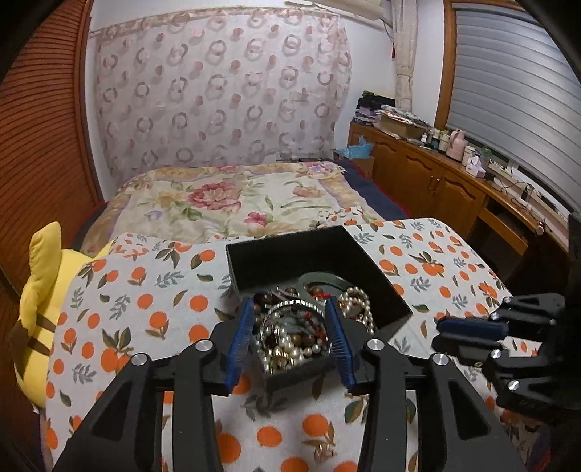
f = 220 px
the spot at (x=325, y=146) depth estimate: 2039 millimeters
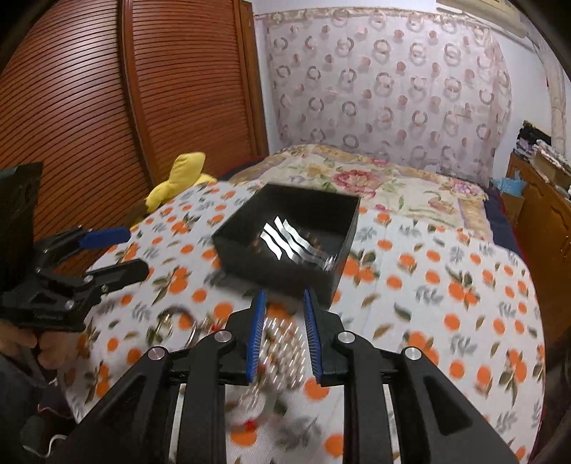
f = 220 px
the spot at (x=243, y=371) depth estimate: 64 millimeters
